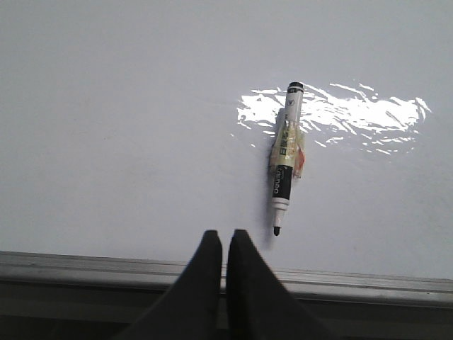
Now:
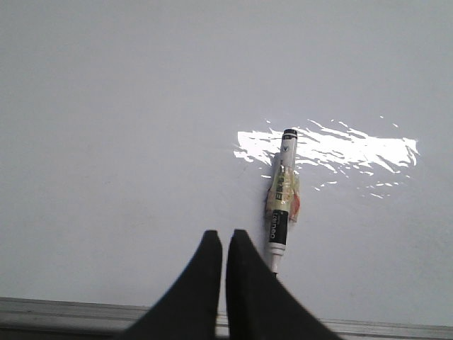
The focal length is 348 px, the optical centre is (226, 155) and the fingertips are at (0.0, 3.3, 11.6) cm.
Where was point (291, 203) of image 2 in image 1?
[296, 158]
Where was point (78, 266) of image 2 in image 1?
[81, 221]
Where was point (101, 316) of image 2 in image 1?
[105, 269]
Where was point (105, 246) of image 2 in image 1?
[107, 201]
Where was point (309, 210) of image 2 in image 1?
[314, 166]
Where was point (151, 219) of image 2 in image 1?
[153, 175]
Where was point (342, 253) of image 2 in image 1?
[346, 208]
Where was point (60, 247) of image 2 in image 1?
[61, 202]
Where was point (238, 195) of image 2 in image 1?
[241, 151]
